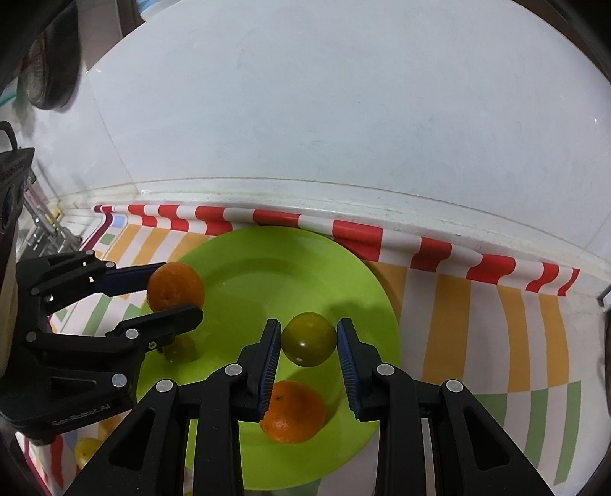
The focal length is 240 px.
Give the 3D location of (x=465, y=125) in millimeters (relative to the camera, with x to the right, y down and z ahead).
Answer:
(105, -92, 112)

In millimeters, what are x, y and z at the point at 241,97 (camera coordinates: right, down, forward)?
(-51, -123, 140)

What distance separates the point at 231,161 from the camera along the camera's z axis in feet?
0.631

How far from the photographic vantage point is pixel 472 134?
0.115 meters

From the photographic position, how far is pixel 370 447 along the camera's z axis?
12.0 cm

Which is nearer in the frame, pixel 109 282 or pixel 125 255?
pixel 109 282

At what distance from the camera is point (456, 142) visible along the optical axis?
125mm

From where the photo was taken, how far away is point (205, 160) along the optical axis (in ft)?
0.646

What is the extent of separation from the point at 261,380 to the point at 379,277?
15.1 centimetres

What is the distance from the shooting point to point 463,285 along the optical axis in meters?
0.186

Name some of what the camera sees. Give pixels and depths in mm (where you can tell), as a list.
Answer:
- green fruit [308, 338]: 108 mm
- small orange [293, 411]: 110 mm
- yellow fruit [88, 452]
- large orange [176, 292]: 123 mm

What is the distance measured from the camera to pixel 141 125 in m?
0.168

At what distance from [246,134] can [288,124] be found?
0.038 m

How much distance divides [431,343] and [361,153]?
15.6 centimetres

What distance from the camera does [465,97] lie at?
0.317 feet

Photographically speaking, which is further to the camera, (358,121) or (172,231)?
(172,231)

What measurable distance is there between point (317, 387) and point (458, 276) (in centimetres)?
16.2

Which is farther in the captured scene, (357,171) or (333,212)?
(333,212)
